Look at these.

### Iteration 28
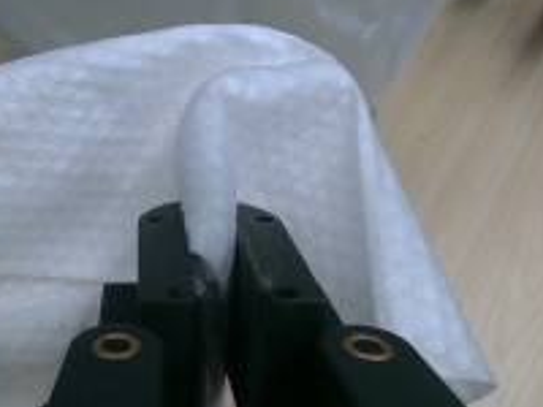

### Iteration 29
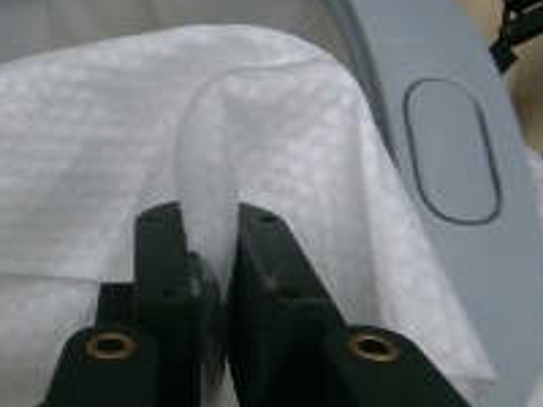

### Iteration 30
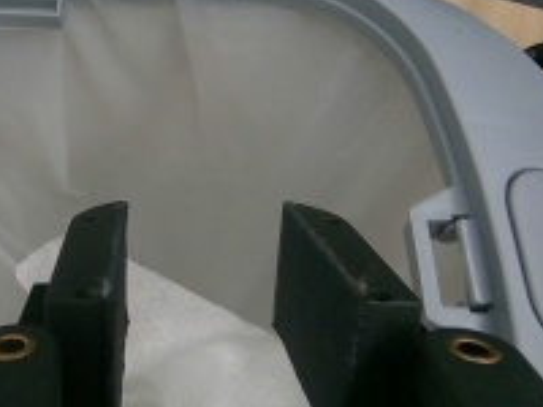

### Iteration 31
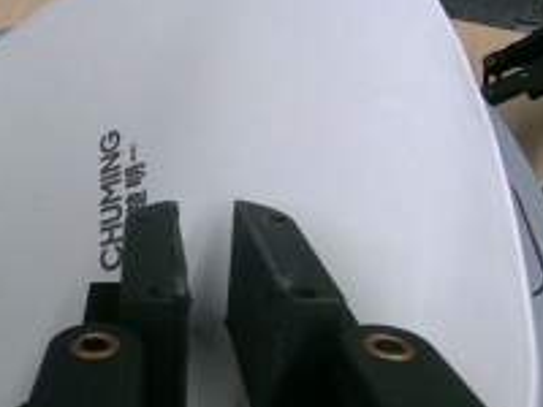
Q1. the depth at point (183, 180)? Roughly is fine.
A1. ~13 cm

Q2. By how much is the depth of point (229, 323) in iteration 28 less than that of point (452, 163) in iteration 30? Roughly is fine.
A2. 6 cm

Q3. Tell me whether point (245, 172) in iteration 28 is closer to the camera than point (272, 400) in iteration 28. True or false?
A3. False

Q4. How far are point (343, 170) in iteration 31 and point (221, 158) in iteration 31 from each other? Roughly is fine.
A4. ~3 cm

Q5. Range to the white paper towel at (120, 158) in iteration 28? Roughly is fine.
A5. ~13 cm

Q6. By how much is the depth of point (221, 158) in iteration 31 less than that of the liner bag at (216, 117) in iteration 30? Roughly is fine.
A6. 8 cm

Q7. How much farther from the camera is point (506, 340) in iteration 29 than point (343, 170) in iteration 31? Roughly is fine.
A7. 3 cm

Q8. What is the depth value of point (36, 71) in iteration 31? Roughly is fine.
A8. ~17 cm

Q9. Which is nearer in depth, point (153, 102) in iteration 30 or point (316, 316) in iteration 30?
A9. Point (316, 316) in iteration 30

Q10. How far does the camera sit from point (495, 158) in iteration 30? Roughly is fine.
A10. ~15 cm

